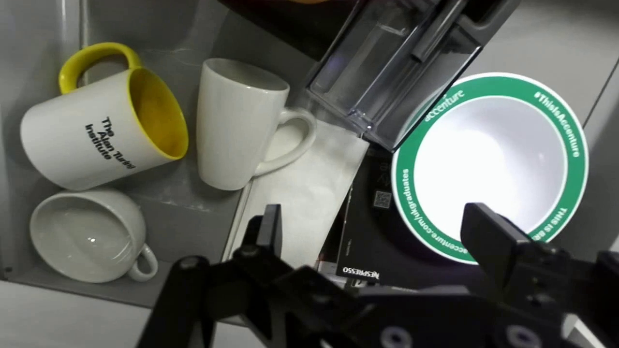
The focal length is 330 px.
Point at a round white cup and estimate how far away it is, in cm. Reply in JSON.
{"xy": [89, 234], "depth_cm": 34.6}
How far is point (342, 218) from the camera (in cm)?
34.3
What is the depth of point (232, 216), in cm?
36.0
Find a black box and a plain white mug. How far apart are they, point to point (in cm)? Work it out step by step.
Black box: pixel (360, 247), depth ≈ 33.4 cm
Plain white mug: pixel (240, 128), depth ≈ 26.2 cm
Offset across the image ≈ 15.4 cm
Depth offset = 33.4 − 26.2 = 7.2 cm
Distance = √(offset across the image² + depth offset²) = √(15.4² + 7.2²) = 17.0 cm
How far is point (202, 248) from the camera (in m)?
0.374
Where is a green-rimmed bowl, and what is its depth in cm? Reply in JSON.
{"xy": [493, 164], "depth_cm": 29.8}
